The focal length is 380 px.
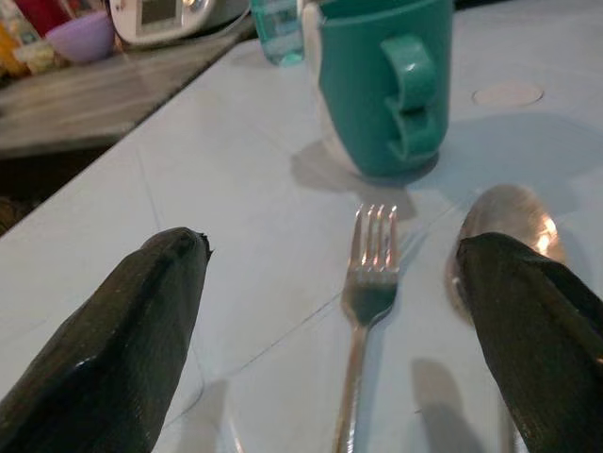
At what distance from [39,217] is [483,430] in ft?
1.09

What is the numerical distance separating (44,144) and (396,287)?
1.566 ft

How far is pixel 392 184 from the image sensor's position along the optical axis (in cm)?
22.3

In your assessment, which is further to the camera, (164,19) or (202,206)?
(164,19)

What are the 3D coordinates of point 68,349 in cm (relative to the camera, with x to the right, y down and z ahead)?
(-3.4, 1.9, 5.6)

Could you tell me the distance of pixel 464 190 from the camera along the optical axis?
0.20 metres

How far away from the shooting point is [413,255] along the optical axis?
17.7 centimetres

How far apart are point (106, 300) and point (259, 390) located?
0.314 ft

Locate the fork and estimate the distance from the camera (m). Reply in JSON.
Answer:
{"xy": [372, 274], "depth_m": 0.171}

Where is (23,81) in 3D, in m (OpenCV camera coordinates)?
(-0.649, -0.324, 0.893)

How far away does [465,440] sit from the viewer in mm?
115

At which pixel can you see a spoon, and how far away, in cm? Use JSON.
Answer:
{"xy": [505, 222], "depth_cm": 15.0}

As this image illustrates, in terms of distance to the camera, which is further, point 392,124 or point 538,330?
point 392,124

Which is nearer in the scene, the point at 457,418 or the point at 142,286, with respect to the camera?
the point at 142,286

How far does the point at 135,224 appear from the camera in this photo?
26.0 centimetres

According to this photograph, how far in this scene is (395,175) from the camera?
22.2 cm

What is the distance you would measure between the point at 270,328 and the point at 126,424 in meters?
0.10

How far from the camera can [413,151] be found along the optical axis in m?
0.18

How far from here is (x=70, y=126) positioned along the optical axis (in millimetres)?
478
